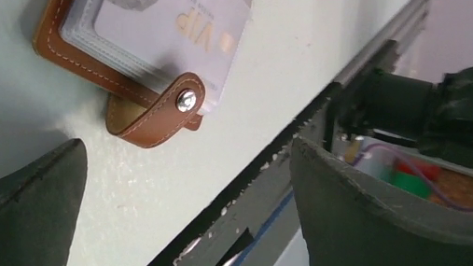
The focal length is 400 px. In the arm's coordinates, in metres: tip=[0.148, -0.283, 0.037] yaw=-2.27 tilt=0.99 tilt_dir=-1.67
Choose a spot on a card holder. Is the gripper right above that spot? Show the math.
Card holder: at (148, 116)
Where the gripper would land: (153, 134)
Error right in the image ≈ -0.003 m
Error up in the image ≈ 0.009 m
Image right, in the arm's axes = (cos(yaw), sin(yaw)) = (cos(-2.27), sin(-2.27)) = (-0.644, -0.765)
Image up, in the arm's axes = (-sin(yaw), cos(yaw)) = (0.765, -0.644)
Move = error right × image right + error up × image up = -0.003 × (-0.644, -0.765) + 0.009 × (0.765, -0.644) = (0.009, -0.004) m
New position = tip + move = (0.148, -0.283) + (0.009, -0.004) = (0.157, -0.287) m
Length of the move = √(0.009² + (-0.004)²) = 0.010 m
Lined up (within 0.02 m)? 0.010 < 0.02, so yes
